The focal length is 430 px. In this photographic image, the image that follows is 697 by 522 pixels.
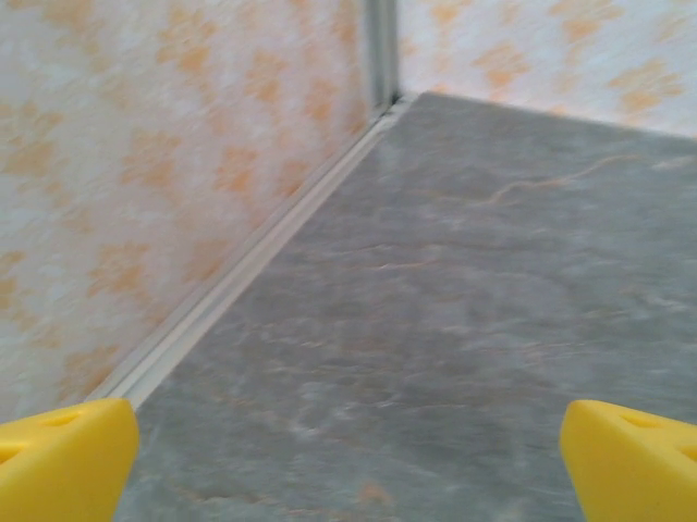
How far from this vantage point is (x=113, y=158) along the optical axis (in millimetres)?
313

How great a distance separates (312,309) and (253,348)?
54mm

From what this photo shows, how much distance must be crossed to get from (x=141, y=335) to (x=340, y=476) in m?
0.236

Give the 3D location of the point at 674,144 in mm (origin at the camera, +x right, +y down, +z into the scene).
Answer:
(322, -115, 412)

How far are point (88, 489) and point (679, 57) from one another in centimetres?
52.3

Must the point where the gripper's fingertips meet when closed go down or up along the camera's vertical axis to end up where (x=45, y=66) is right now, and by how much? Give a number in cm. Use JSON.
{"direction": "up", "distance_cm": 15.3}

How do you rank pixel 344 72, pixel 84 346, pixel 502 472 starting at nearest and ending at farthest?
pixel 502 472
pixel 84 346
pixel 344 72

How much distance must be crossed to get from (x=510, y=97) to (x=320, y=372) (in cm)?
39.6

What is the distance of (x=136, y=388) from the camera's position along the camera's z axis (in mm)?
318

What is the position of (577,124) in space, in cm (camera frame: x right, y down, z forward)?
(25.0, -14.6, 45.2)

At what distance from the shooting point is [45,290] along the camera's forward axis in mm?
305

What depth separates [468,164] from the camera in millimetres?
432

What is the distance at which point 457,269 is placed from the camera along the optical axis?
1.139 feet

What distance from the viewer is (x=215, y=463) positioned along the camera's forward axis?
27.1 cm

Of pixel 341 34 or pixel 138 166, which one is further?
pixel 341 34

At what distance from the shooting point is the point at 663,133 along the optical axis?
0.428 m

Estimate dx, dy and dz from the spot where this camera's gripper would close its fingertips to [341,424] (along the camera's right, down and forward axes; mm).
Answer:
(-2, 71, 183)

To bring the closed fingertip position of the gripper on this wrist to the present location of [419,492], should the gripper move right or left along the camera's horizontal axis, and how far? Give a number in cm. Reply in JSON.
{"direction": "right", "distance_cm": 4.3}

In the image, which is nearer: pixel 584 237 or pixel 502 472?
pixel 502 472

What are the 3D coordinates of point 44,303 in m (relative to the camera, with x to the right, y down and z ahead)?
(-0.217, 0.031, 0.308)

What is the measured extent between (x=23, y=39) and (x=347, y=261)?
0.259 meters

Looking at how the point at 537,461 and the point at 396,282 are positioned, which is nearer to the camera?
the point at 537,461

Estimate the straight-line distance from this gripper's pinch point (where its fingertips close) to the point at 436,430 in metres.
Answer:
0.196

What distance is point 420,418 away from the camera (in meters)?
0.273

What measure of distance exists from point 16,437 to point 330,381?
23.6 centimetres

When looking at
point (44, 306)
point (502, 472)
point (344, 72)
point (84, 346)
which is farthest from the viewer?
point (344, 72)

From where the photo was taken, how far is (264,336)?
0.330 metres
